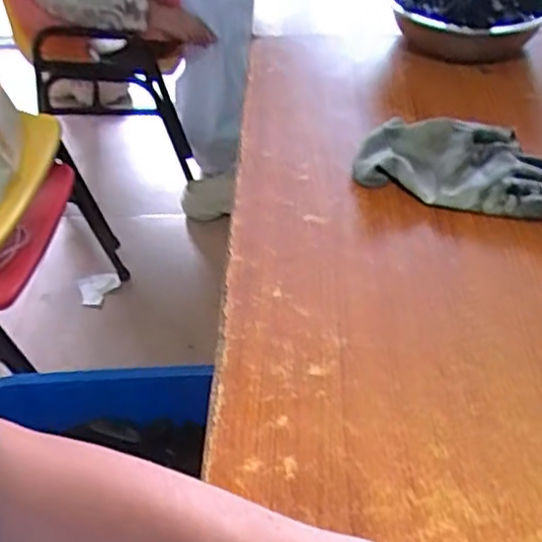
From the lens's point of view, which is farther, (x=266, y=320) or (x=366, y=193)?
(x=366, y=193)

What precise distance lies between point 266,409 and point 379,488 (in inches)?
3.51

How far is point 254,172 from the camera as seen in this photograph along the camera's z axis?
608 mm

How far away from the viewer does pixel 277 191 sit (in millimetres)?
579

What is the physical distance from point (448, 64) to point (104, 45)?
87.4 centimetres

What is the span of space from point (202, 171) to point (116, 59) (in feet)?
1.023

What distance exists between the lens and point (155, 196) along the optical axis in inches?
61.86

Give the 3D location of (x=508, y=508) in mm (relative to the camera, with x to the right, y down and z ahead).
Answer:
(140, 140, 370)

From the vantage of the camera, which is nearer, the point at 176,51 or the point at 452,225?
the point at 452,225

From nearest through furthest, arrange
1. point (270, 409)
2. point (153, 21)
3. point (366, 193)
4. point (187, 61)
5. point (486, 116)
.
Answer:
point (270, 409) < point (366, 193) < point (486, 116) < point (153, 21) < point (187, 61)

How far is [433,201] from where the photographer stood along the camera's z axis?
0.557 metres

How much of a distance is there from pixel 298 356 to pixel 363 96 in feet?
1.205

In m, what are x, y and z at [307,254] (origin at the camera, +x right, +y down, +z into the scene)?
(0.030, -0.014, 0.521)

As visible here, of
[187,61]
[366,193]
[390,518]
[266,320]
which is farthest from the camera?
[187,61]

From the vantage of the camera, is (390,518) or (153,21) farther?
(153,21)

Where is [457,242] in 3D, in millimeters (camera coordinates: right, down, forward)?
(156, -24, 526)

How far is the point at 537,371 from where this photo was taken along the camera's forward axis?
437mm

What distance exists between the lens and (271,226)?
0.541 metres

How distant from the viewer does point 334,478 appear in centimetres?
38.6

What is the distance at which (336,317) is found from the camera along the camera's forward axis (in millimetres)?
475

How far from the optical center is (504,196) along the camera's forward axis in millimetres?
543

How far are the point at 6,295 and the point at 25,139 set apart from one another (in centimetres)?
26.5

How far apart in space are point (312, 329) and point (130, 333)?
834 mm
